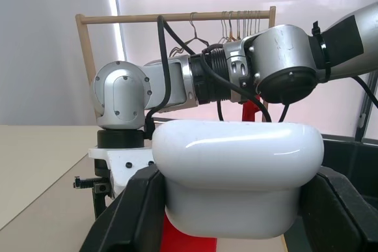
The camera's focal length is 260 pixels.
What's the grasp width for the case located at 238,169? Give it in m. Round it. 0.04m
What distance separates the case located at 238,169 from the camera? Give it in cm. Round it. 8cm
